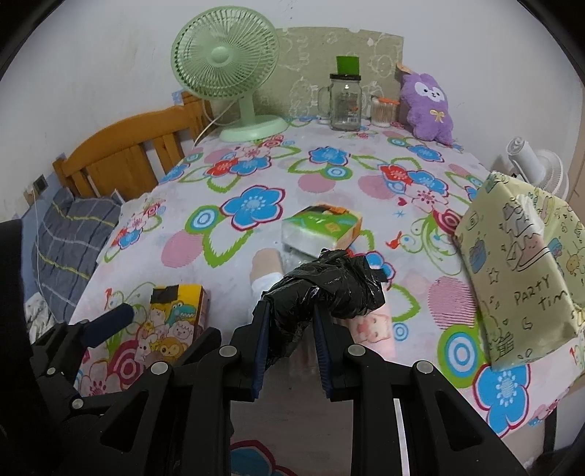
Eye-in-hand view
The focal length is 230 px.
1. Am I right that pixel column 166, row 335 is closer to the camera than pixel column 162, row 104, or not?
(A) Yes
(B) No
A
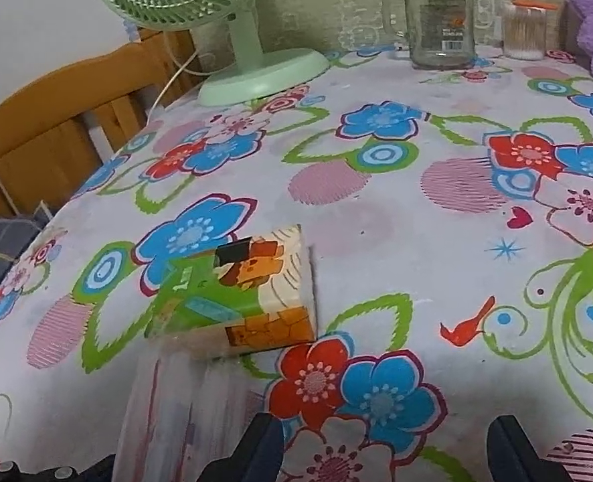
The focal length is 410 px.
2. Am I right that pixel column 517, row 344 is closer to the camera than pixel column 407, row 94, or not?
(A) Yes
(B) No
A
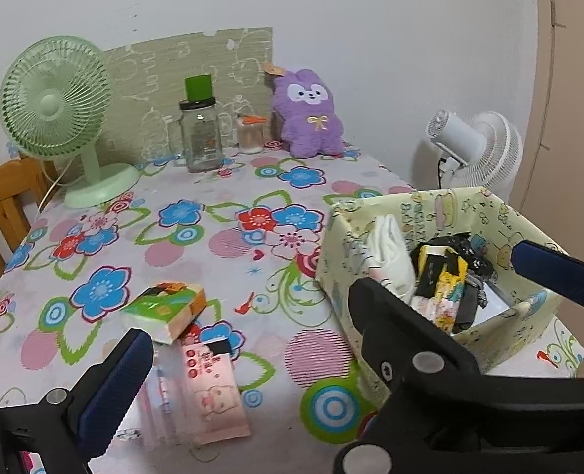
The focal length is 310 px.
3. Am I right that pixel column 534, row 201 is closer to the camera than pixel column 135, row 30, or not?
(A) Yes
(B) No
B
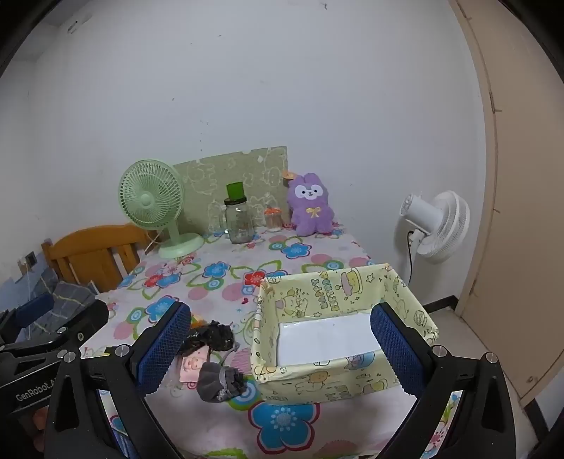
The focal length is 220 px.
4. Am I right that pixel column 116, row 264 is closer to the camera than pixel column 296, row 348, or not?
(A) No
(B) Yes
A
